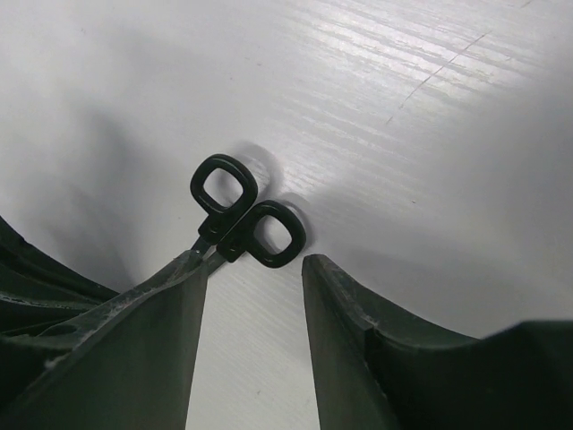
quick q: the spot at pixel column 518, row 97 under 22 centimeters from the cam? yes
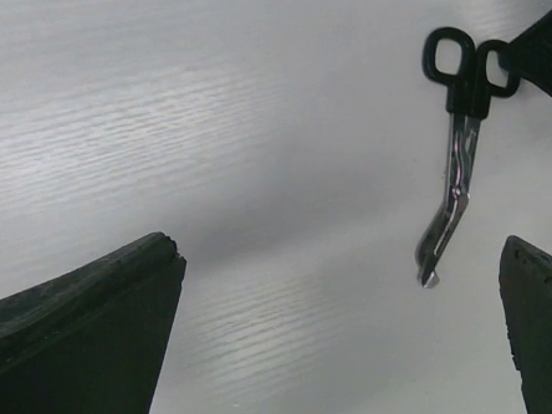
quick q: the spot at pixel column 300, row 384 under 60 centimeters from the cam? yes
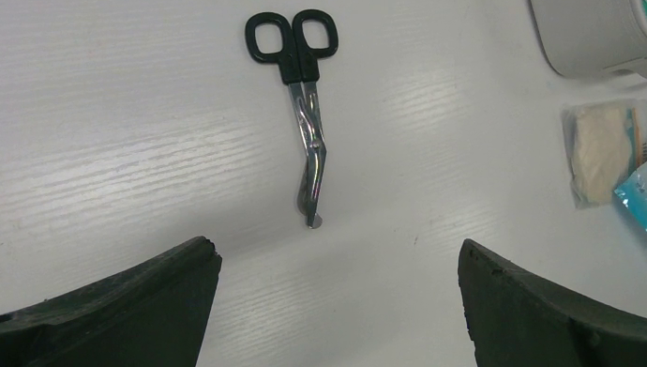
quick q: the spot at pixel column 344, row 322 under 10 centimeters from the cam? no
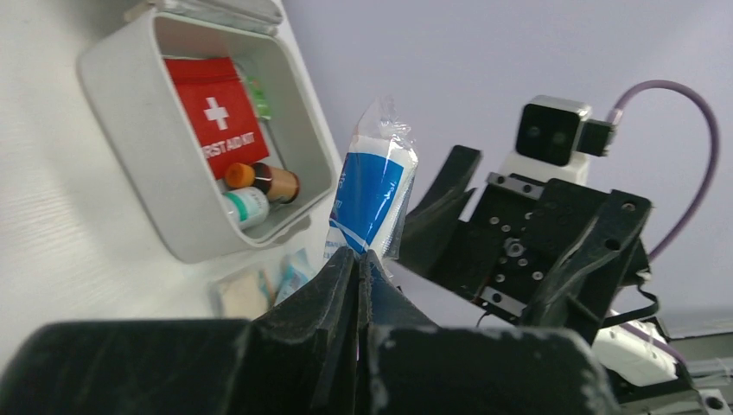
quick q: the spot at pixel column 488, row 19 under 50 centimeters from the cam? no
